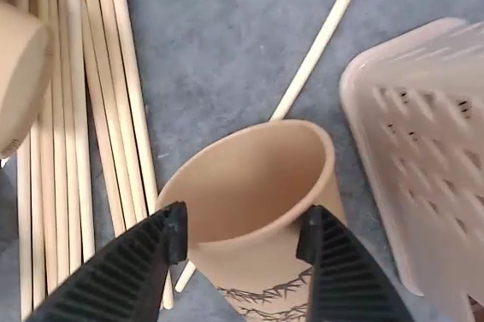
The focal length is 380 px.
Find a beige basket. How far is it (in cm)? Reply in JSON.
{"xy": [412, 90], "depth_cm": 13.8}
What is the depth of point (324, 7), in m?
0.18
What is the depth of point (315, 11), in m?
0.18
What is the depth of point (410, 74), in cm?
14.3
